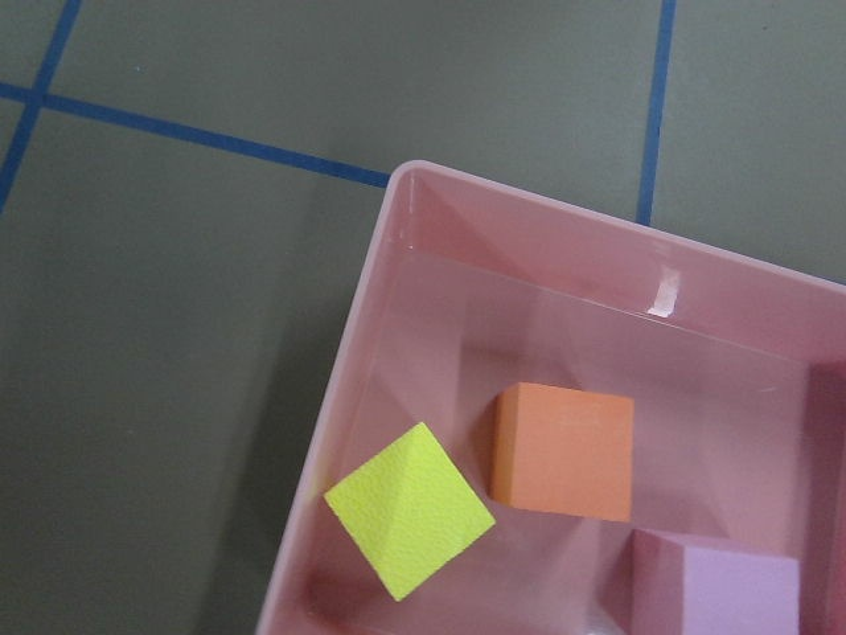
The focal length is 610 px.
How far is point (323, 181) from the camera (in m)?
0.398
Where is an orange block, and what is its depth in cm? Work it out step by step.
Pixel: (562, 446)
Edge pixels: (557, 511), (572, 391)
Size in pixels = √((572 - 557)² + (511 - 391)²) = 121 px
True size ≈ 6.1 cm
Depth = focal length × true size / size in pixels = 610 × 6.1 / 121 = 30.8 cm
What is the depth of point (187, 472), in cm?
35.6
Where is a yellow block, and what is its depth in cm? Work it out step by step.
Pixel: (410, 509)
Edge pixels: (371, 459), (446, 562)
Size in pixels = √((446 - 371)² + (562 - 459)²) = 127 px
True size ≈ 6.1 cm
Depth = focal length × true size / size in pixels = 610 × 6.1 / 127 = 29.3 cm
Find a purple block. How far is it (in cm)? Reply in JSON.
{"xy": [701, 585], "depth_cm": 30.5}
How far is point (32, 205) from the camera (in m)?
0.380
